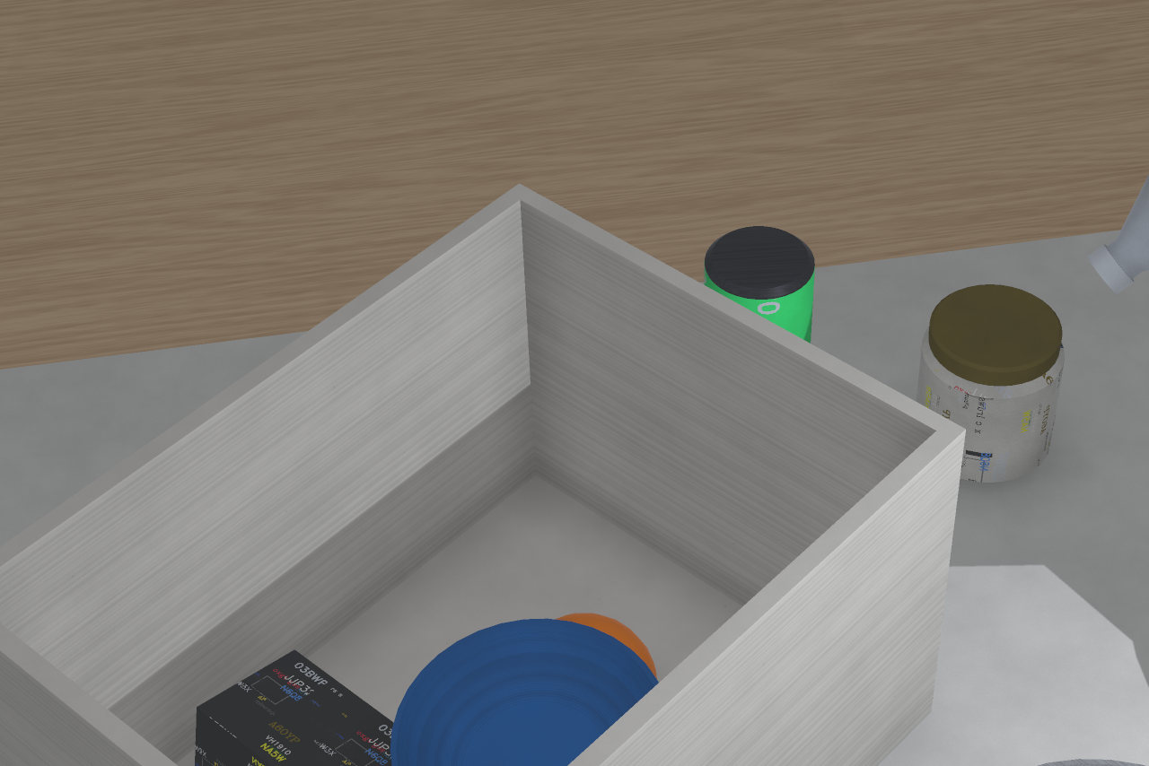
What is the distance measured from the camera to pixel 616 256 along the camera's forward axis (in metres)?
1.247

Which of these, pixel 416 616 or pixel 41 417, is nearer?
pixel 416 616

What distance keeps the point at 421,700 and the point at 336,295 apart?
172.9 centimetres

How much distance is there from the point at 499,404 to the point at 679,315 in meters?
0.167

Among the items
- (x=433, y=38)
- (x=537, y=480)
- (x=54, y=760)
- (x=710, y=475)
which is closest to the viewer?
(x=54, y=760)

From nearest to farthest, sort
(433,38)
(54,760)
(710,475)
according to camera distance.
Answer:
1. (54,760)
2. (710,475)
3. (433,38)

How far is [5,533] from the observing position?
4.626 feet

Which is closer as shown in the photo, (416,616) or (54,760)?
(54,760)

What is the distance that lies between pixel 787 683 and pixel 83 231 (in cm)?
203.1

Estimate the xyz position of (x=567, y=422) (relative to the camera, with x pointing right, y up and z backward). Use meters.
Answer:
(-0.004, -0.023, -1.370)

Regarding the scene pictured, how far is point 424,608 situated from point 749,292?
0.872 feet

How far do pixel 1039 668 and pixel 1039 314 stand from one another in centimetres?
21.5

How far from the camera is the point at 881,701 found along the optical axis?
1.224 m

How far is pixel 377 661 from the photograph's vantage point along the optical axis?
52.15 inches

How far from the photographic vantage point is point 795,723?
114.7 cm

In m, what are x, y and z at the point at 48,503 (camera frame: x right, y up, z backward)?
(-0.323, -0.074, -1.427)

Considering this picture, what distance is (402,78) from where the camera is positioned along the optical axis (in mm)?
3203

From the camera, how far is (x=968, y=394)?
4.479ft

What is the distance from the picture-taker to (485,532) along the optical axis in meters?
1.395

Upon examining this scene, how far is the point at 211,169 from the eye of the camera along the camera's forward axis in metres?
3.066

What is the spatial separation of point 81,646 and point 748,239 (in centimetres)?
47.7

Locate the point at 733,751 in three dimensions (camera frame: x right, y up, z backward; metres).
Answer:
(0.076, -0.175, -1.103)
